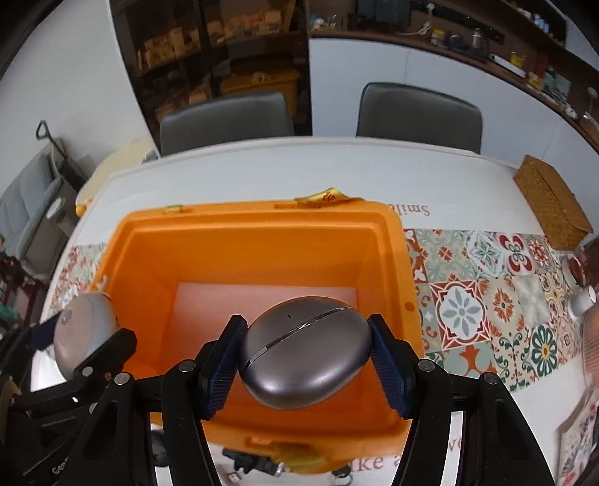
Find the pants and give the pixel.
Not in view
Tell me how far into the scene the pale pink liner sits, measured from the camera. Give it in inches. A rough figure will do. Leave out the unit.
12
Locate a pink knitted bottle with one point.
No pink knitted bottle visible
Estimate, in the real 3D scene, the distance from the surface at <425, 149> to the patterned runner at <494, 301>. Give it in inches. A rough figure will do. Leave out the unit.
16
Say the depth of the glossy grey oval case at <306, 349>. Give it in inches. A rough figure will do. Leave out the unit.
3
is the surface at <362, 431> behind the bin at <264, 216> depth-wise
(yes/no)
No
